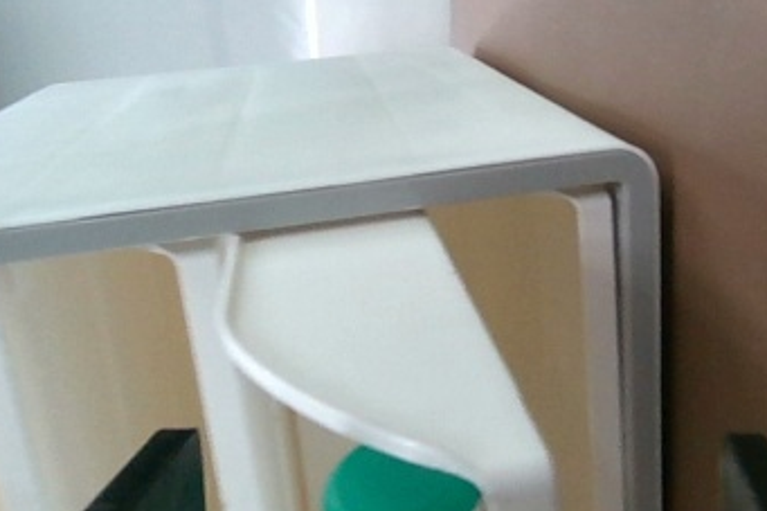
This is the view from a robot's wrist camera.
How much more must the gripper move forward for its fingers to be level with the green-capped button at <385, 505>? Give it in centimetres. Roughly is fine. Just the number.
4

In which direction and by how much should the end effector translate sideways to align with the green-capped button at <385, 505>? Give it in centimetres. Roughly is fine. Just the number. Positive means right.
-2

